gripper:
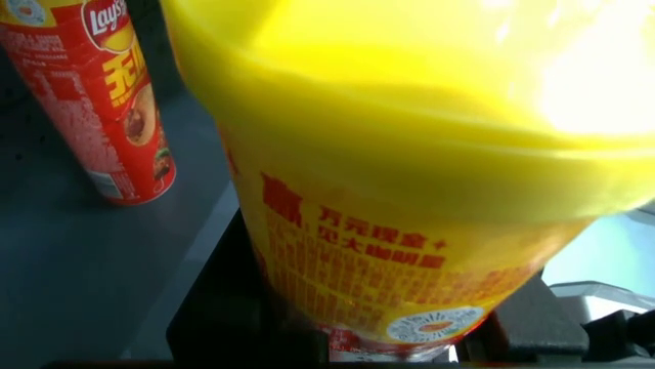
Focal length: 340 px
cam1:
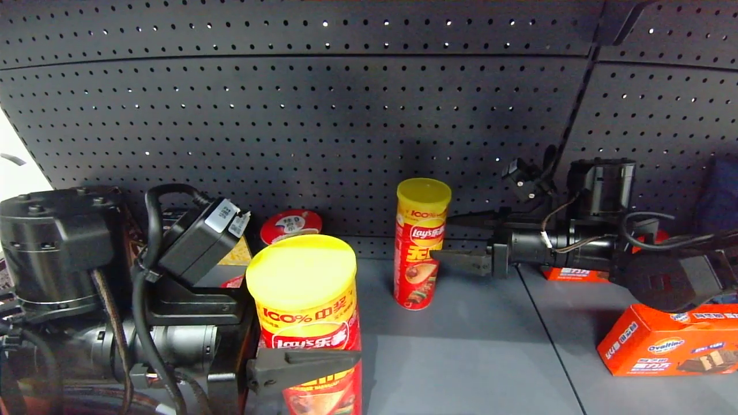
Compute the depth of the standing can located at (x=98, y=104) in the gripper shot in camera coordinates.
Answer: 0.21 meters
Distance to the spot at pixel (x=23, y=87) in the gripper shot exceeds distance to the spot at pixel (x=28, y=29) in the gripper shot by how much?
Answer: 0.10 meters
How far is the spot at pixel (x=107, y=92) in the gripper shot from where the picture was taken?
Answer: 0.21 meters
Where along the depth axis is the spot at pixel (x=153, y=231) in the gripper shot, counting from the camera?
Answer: 0.27 meters
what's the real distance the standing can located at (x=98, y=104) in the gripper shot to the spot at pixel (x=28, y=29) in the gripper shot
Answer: 0.05 meters
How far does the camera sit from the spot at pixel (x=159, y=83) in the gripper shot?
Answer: 0.38 meters
